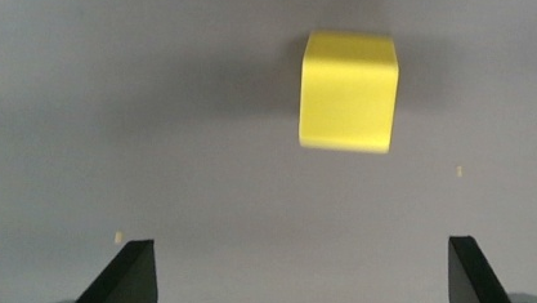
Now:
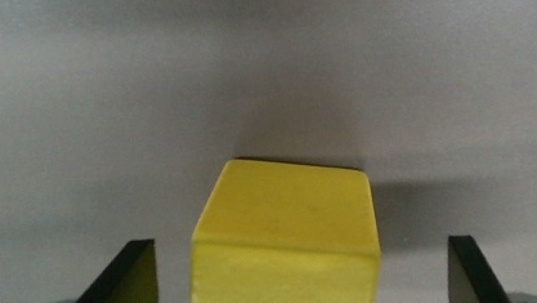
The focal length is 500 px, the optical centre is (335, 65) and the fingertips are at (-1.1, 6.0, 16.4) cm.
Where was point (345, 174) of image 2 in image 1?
[380, 36]
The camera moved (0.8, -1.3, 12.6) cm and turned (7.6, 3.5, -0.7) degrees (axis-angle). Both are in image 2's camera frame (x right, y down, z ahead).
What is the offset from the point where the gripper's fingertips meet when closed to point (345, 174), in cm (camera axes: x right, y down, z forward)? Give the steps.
Match in image 1: (380, 36)
Lens distortion: small
With the camera's turn undone = (380, 36) rotated by (-7.6, -3.5, 0.7) degrees = (349, 103)
Shift in y = 103 - 174 = -71 px
Pixels from centre = 103 - 65 = 38 px
Depth = (focal length × move down - pixels from centre × move ahead) / shift = (500 × (-1.3) - 38 × 12.6) / (-71) = (-650 - 478.8) / (-71) = -1128.8 / (-71) = 15.9 cm
Right of the camera = (x - centre x) × depth / focal length = (345 - 335) × 15.9 / 500 = 0.3 cm
Down from the camera = (y - centre y) × depth / focal length = (174 - 65) × 15.9 / 500 = 3.5 cm
Offset = (right, down, depth) - fingertips = (0.3, 3.5, 15.9) - (-1.1, 6.0, 16.4) = (1.4, -2.5, -0.5) cm
Would closing now pinch that exact spot? no
